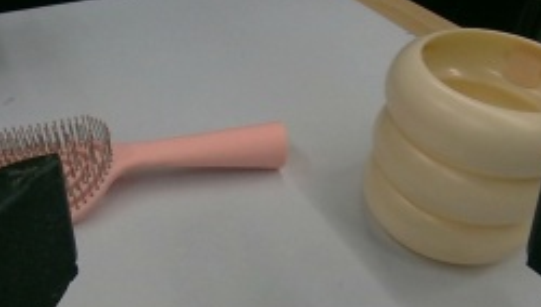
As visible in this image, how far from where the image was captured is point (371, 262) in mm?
259

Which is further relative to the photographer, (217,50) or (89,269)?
(217,50)

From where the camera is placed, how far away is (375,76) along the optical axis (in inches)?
16.30

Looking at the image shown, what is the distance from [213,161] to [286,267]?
8.2cm

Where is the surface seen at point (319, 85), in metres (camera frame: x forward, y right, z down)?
(0.396, 0.041, -0.056)

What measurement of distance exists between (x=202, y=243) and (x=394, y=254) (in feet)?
0.36

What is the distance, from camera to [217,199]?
288 millimetres

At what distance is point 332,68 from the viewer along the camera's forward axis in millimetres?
420

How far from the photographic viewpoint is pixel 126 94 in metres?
0.37

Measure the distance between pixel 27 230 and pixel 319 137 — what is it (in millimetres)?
280

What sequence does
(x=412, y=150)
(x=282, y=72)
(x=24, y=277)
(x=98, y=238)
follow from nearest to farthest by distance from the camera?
1. (x=24, y=277)
2. (x=412, y=150)
3. (x=98, y=238)
4. (x=282, y=72)

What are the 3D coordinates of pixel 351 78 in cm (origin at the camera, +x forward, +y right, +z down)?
(40.7, 6.9, -6.3)

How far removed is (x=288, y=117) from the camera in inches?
14.13

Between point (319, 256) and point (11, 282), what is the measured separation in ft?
0.67

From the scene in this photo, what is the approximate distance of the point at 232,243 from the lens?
0.26 m

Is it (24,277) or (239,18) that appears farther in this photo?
(239,18)

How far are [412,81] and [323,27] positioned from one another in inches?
10.70

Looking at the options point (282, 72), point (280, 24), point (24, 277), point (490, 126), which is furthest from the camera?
point (280, 24)

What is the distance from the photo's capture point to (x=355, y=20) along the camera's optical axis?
498 millimetres

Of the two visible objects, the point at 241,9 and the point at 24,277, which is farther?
the point at 241,9

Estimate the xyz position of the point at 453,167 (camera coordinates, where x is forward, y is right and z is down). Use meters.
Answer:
(0.222, 0.086, 0.007)

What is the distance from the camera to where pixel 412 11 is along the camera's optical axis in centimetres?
57.4
